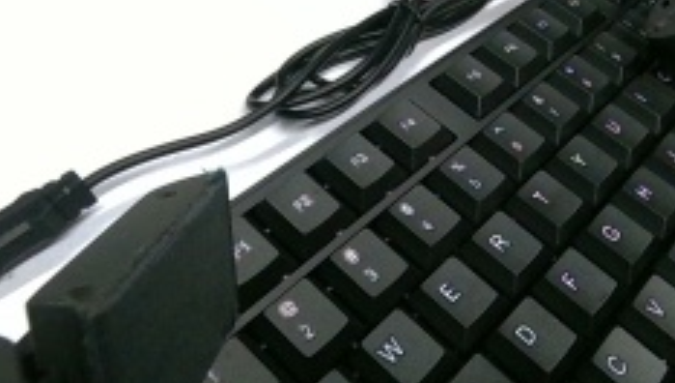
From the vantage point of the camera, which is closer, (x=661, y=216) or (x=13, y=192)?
(x=661, y=216)

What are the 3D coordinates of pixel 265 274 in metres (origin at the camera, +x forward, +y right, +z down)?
(0.141, -0.015, 0.018)

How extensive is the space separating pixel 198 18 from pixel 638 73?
0.15 metres

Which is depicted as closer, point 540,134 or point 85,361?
point 85,361

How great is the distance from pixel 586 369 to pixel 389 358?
44mm

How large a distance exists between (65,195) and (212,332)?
84 mm

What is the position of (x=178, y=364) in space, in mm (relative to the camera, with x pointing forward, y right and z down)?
(86, -20, 23)

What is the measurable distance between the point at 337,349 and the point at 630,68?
0.13 metres

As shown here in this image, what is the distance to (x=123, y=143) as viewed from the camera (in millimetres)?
188

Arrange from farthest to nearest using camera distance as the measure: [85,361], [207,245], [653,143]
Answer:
[653,143] > [207,245] > [85,361]

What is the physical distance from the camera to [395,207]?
15.2 cm

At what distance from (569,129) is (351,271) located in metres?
0.08

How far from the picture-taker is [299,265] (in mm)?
147

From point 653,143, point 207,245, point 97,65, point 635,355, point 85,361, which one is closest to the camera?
point 85,361

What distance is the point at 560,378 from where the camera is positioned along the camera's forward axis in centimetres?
13.2

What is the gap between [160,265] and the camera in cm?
8.0

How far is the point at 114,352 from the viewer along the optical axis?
0.233 ft

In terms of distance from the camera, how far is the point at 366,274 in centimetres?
14.1

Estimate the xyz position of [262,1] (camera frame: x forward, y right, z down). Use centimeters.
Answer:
(23.1, -2.7, -6.9)

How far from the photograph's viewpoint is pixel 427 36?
22.1cm

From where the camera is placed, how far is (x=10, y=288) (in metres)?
0.16

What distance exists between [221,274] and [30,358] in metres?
0.03

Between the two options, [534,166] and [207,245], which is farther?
[534,166]
